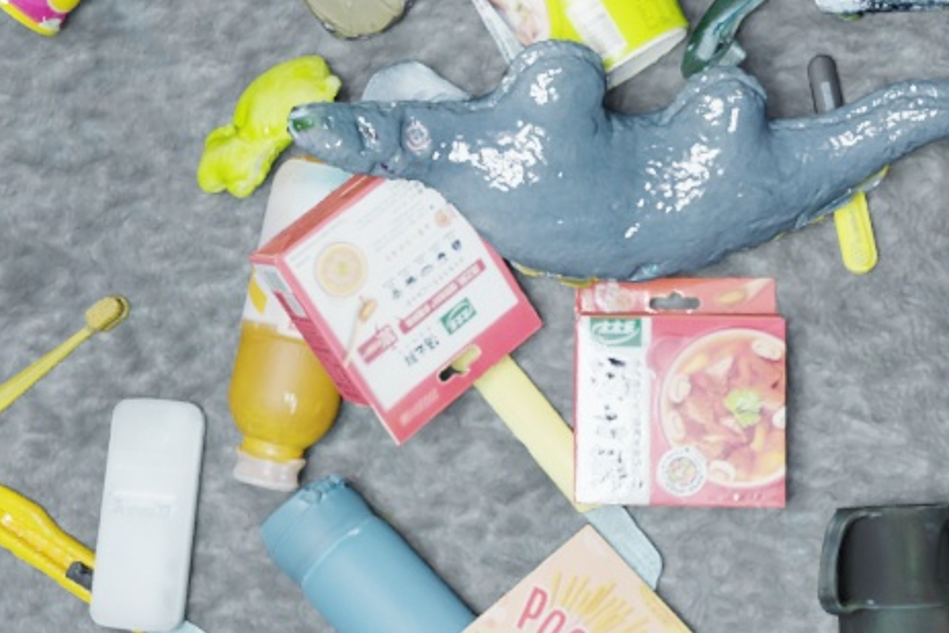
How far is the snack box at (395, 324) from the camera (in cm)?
103.9
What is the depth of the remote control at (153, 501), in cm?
111.0
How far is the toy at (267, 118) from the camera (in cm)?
110.4
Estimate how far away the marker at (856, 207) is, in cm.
103.2
